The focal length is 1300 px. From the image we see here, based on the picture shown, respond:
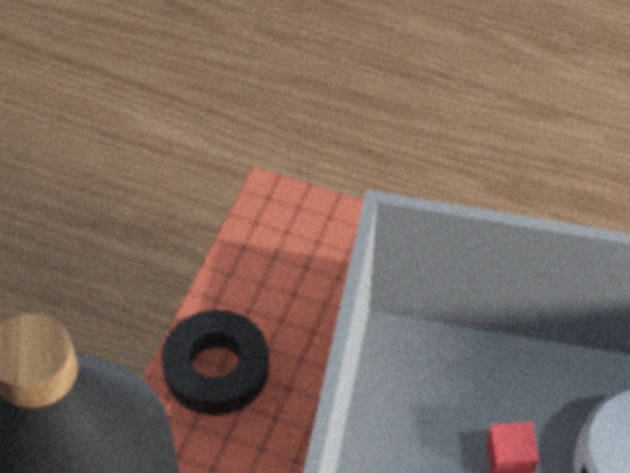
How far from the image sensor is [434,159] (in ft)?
6.25

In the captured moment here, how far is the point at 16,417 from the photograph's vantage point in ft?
1.59

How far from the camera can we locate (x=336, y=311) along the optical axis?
850mm

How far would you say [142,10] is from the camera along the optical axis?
81.48 inches

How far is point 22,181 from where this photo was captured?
6.145 ft

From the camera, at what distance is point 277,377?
82.1 cm
